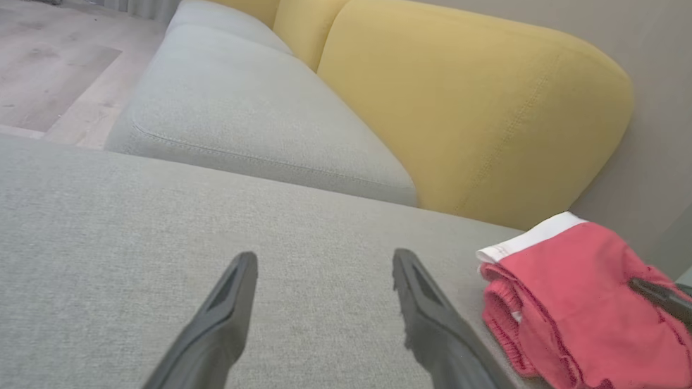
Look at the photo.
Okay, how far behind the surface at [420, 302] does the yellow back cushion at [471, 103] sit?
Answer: 0.617m.
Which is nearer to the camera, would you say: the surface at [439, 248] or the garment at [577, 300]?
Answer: The garment at [577, 300].
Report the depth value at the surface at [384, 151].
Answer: 0.793m.
